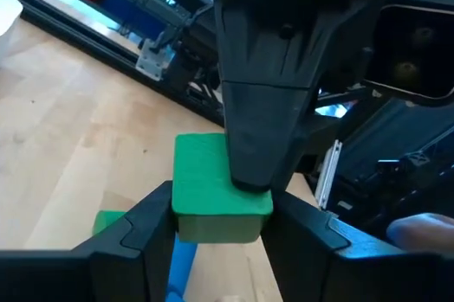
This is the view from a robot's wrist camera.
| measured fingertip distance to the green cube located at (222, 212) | 28 mm |
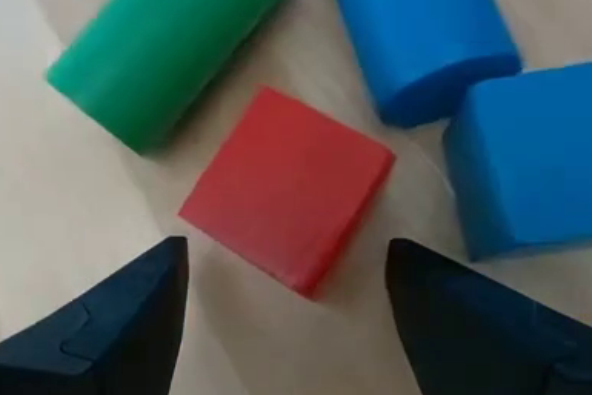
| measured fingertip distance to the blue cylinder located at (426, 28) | 55 mm |
